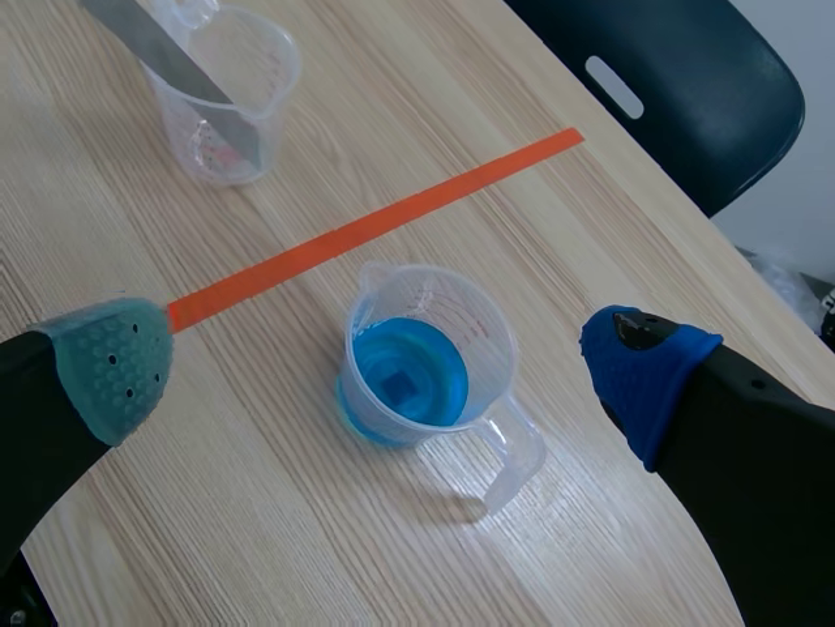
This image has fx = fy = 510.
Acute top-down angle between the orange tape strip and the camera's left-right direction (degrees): 38
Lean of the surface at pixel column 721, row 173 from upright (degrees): 21
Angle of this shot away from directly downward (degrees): 31
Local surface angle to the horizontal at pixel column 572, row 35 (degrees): 89
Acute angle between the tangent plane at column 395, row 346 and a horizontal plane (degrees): 34
